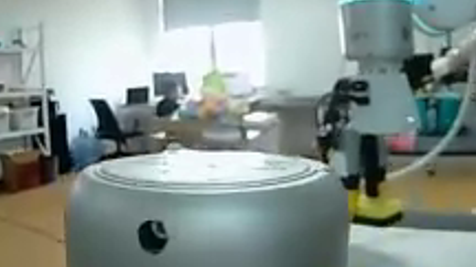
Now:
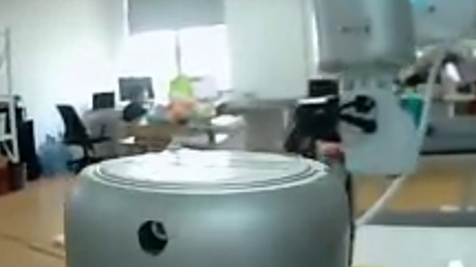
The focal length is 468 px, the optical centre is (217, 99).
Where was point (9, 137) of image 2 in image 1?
[42, 131]
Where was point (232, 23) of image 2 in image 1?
[267, 19]
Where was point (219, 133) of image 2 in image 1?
[251, 130]
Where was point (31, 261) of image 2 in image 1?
[59, 254]
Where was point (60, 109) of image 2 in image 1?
[93, 103]
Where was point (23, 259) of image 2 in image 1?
[51, 252]
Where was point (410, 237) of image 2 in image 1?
[439, 240]
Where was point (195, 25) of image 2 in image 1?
[230, 21]
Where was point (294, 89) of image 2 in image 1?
[327, 87]
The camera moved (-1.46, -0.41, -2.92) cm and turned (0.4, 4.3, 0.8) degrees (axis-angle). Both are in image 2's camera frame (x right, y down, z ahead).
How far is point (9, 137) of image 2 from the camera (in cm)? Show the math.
Same point in image 1: (42, 131)
Lens distortion: too large to triangulate
Depth by eye: about 477.6 cm
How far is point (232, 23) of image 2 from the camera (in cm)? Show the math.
Same point in image 1: (267, 19)
Lens distortion: small
Corrected for the turn = (267, 19) rotated by (-0.4, -4.3, -0.8) degrees = (231, 22)
Disparity in x = 231 - 232 = -1 px, too small to triangulate
Depth by eye: about 559.8 cm
